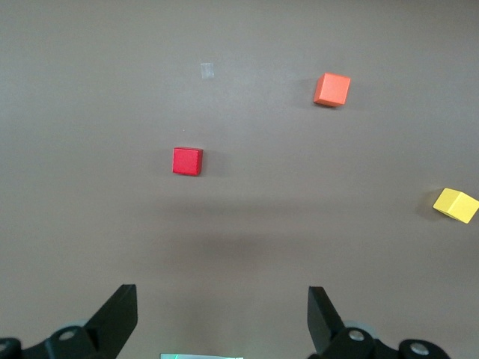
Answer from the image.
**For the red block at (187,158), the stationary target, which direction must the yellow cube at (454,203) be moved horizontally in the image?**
left

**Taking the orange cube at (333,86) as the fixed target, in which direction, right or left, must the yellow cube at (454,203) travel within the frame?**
left

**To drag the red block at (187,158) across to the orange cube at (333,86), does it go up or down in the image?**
up

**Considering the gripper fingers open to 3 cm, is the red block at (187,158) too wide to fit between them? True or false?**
True.

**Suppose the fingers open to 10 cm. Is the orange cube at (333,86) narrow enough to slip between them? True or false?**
True.

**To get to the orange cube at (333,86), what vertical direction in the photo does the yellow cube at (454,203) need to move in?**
up

